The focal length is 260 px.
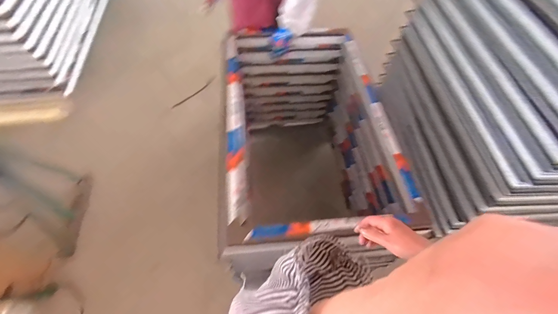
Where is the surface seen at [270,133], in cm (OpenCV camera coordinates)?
(-6.3, -17.1, 188.5)

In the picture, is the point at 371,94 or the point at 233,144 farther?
the point at 371,94

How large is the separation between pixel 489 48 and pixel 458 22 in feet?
0.928

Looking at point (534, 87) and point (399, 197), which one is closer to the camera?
point (534, 87)

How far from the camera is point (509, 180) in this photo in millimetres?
793

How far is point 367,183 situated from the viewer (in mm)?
1160

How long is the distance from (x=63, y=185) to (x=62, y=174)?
0.071 m

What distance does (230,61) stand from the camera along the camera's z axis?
1.147 meters

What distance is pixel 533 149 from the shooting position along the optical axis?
702mm

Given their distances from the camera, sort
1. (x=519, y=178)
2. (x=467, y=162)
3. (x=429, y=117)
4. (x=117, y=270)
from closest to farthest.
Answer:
(x=519, y=178) → (x=467, y=162) → (x=429, y=117) → (x=117, y=270)

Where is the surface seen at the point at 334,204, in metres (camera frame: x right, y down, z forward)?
(0.400, 0.341, 1.892)

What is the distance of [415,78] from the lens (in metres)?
1.362

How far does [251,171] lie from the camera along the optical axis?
6.097ft

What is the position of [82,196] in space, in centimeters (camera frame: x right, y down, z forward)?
(-130.6, 26.5, 175.4)

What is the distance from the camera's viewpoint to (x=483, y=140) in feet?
2.770

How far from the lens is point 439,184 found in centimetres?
113.0

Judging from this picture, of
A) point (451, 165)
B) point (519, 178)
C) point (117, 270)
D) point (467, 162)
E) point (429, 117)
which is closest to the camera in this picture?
point (519, 178)

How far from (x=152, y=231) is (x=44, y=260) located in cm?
51.0

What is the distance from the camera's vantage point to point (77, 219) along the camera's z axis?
1.601m

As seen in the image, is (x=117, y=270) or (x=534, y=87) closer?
(x=534, y=87)

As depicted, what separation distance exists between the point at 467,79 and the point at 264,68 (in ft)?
3.028

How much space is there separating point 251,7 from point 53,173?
5.126 ft

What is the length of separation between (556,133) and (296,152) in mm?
1358
